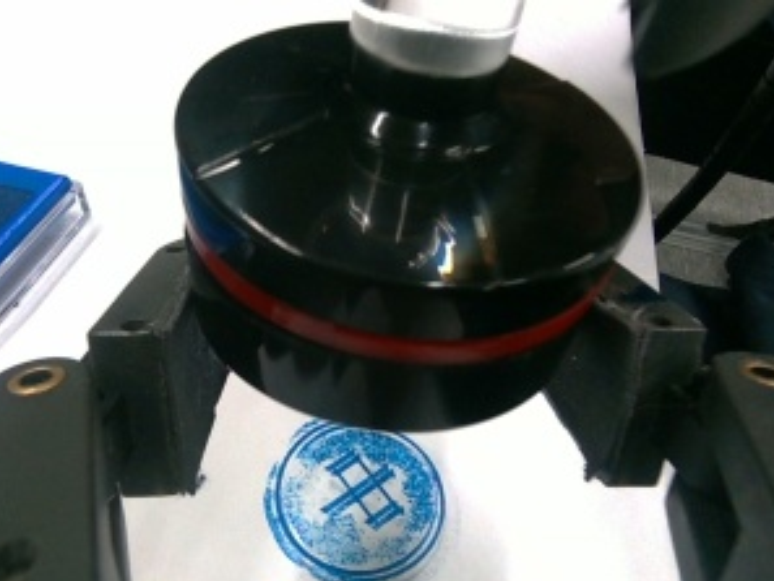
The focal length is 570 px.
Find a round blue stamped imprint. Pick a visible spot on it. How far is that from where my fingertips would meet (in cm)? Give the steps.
Where the fingertips would meet: pixel (369, 288), depth ≈ 10.8 cm
Round blue stamped imprint: pixel (353, 498), depth ≈ 13.7 cm
Ahead = object depth - fingertip depth = 13.7 - 10.8 = 2.9 cm
Right of the fingertips ≈ -0.3 cm
Down from the fingertips ≈ 4.9 cm
Distance = sqrt(ahead^2 + right^2 + down^2) = sqrt(2.9^2 + (-0.3)^2 + 4.9^2) = 5.7 cm
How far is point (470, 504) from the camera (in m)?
0.137
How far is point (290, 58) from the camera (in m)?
0.069
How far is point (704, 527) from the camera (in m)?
0.065
